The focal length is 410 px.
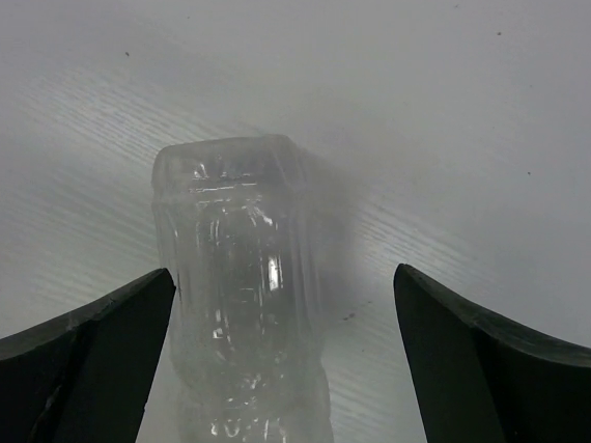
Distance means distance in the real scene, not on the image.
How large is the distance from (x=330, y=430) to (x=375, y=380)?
3.7 cm

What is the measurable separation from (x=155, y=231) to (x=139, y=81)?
0.249ft

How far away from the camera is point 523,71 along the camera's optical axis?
21.3 cm

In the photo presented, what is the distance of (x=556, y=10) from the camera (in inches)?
8.38

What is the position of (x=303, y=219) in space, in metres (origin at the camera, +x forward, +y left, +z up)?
(0.213, -0.004, 0.001)

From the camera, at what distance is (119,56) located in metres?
0.20

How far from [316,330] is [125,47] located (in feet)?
0.57

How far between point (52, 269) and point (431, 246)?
19.8 cm

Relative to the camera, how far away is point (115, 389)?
100 mm

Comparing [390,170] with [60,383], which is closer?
[60,383]

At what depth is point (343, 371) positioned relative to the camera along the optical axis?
0.721ft

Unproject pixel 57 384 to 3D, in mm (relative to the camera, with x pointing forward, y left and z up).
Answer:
(77, 45, -31)

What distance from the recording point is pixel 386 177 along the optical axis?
214 mm

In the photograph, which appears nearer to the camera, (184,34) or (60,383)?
(60,383)

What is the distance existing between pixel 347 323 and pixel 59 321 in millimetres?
152

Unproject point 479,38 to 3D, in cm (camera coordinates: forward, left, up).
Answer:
(21.1, -9.6, 9.5)

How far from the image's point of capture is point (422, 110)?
0.21 meters

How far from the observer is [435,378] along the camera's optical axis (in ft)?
0.34

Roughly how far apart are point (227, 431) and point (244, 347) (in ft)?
0.15

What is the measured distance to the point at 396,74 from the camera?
0.689ft
